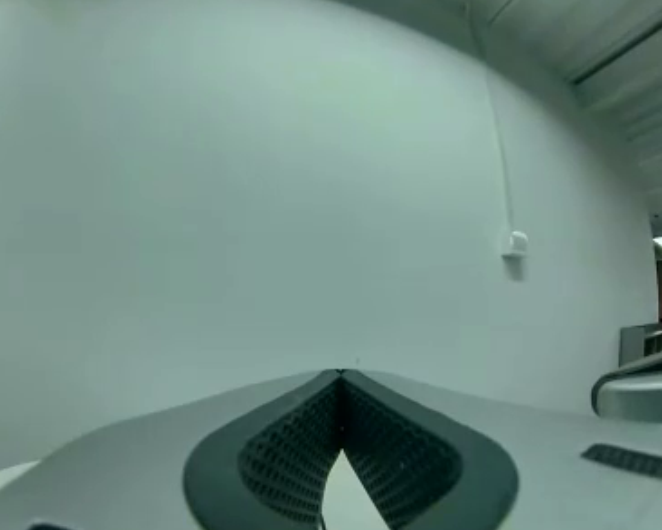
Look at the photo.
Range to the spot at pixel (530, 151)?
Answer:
Roughly 93.1 centimeters
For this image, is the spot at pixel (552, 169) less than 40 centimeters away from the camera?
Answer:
No
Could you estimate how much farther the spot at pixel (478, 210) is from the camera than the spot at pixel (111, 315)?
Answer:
Roughly 29.1 centimeters
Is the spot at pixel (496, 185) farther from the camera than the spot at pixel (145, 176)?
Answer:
Yes
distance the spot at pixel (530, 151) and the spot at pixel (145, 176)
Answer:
Roughly 136.9 centimeters
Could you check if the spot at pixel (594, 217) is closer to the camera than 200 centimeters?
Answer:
Yes
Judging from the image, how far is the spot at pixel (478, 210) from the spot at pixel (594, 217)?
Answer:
Roughly 88.6 centimeters
